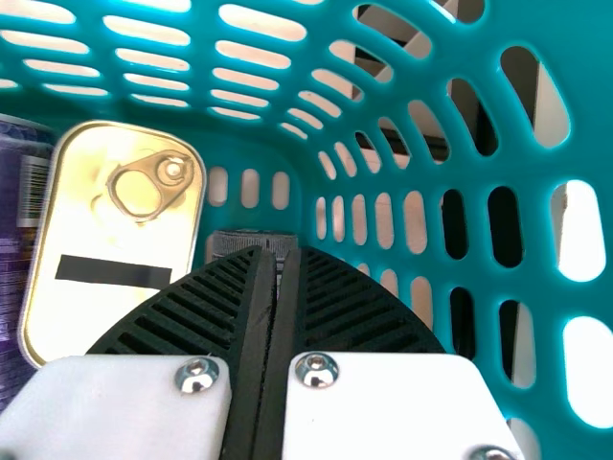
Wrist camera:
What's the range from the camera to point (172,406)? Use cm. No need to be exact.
6 centimeters
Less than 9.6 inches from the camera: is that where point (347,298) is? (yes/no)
Yes
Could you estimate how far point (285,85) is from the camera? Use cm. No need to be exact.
14 centimeters
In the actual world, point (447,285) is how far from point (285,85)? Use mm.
92 millimeters
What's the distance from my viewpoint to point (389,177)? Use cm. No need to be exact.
14 centimeters
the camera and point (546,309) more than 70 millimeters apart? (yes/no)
Yes
